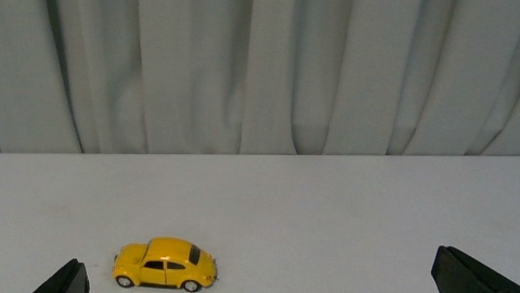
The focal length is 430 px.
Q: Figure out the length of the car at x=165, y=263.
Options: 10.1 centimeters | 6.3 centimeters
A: 10.1 centimeters
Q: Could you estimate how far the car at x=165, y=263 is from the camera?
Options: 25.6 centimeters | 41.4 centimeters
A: 41.4 centimeters
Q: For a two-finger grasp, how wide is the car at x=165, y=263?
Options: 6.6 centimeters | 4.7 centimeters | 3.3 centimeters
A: 4.7 centimeters
